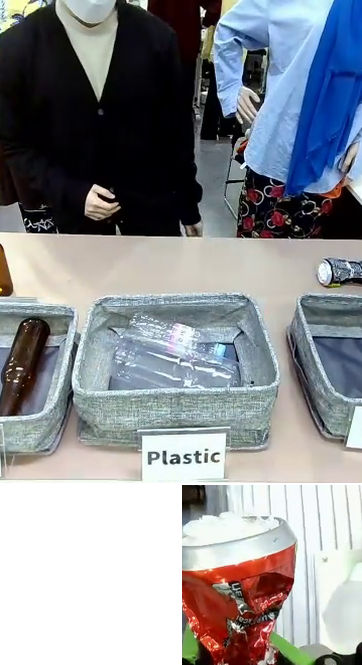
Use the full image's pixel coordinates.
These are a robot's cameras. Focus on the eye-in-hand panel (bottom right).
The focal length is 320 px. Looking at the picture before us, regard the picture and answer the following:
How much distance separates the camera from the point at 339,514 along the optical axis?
1.841 feet

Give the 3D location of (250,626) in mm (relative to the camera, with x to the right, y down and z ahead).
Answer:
(-8, 19, 114)

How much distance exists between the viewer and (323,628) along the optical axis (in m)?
0.549

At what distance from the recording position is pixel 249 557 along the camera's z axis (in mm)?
98

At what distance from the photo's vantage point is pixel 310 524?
0.547m

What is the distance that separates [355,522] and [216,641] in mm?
499

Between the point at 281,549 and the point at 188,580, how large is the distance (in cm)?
3.2

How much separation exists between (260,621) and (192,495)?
0.263 m

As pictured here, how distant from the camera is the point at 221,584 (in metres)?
0.099

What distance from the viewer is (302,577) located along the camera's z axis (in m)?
0.541

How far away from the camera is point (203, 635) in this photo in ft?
0.386

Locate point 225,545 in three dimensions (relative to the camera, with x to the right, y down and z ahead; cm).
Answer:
(-1.4, -0.9, 9.7)

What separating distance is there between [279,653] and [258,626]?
0.064ft

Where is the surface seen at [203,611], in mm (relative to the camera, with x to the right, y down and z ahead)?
(-24, 13, 109)

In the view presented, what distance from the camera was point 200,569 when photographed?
96mm

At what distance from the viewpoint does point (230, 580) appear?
0.099m

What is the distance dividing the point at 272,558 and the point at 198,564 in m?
0.024

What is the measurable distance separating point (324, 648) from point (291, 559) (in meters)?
0.464
